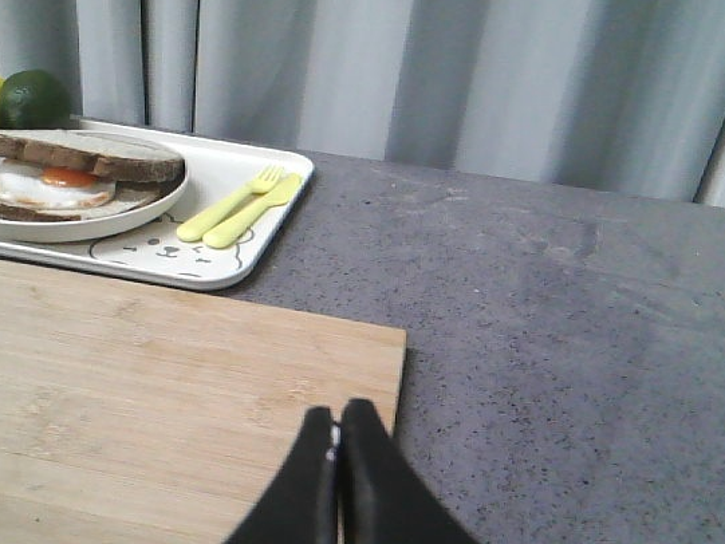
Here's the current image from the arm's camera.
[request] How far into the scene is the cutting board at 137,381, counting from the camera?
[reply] It's 349 millimetres away.
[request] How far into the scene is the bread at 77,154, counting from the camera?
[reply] It's 506 millimetres away.
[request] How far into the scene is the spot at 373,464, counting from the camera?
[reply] It's 90 millimetres away.
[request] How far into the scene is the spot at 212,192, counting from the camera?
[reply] It's 603 millimetres away.
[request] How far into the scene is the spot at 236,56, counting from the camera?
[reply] It's 713 millimetres away.
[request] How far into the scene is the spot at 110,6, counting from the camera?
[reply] It's 680 millimetres away.
